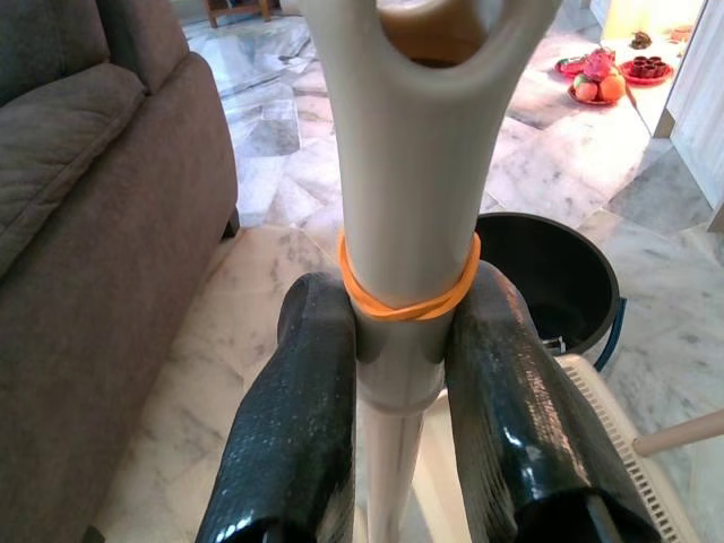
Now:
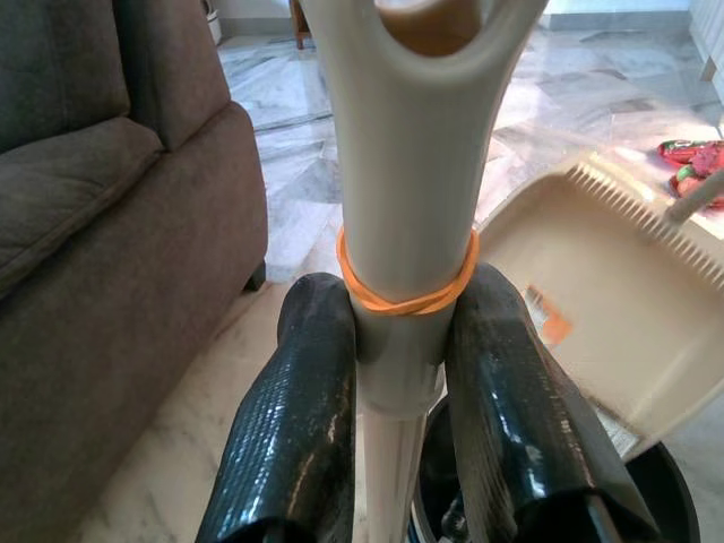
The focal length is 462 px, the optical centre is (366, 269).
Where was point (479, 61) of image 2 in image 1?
moved
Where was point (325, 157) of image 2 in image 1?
[266, 119]
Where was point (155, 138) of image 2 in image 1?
[138, 80]
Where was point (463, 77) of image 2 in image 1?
moved
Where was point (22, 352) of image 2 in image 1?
[78, 255]
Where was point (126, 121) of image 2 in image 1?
[111, 66]
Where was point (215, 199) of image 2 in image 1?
[194, 138]
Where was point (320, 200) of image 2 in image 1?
[272, 155]
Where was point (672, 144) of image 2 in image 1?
[566, 60]
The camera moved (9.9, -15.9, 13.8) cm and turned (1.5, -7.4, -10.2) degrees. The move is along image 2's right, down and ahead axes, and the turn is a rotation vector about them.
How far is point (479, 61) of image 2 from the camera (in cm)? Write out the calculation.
Same point in image 1: it moved, so can't triangulate
Estimated depth ≈ 8.2 cm
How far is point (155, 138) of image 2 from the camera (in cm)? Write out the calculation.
Same point in image 1: (138, 80)
Lens distortion: small
Corrected for the turn = (138, 80) rotated by (-1.5, 7.4, 10.2) degrees = (243, 73)
Shift in x = 243 − 155 = 88 px
Pixels from centre = 243 − 366 = -123 px
Depth = (focal length × move right − pixels from centre × move ahead) / shift = (462 × 9.9 − (-123) × 13.8) / 88 = (4573.8 − (-1697.4)) / 88 = 6271.2 / 88 = 71.3 cm
